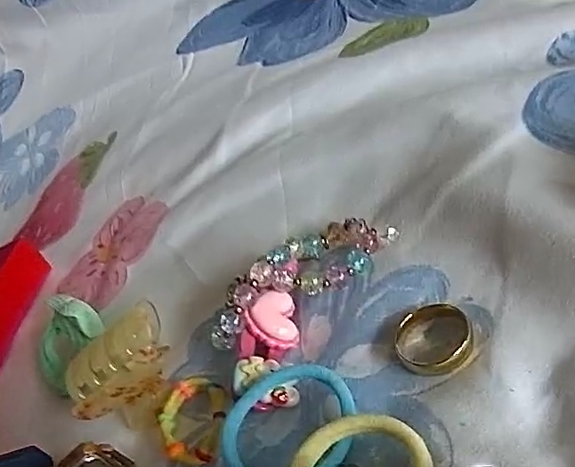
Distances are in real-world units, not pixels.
distance from the spot at (261, 441) to the spot at (540, 197):
115 millimeters
closer to camera (the spot at (363, 170) vs the spot at (424, 216)):
The spot at (424, 216)
the spot at (540, 197) z distance from camera:
162 millimeters
estimated depth of the spot at (430, 256):
175 millimeters
nearer of the spot at (7, 444) and the spot at (179, 400):
The spot at (179, 400)
the spot at (261, 441) observed depth:
152 millimeters
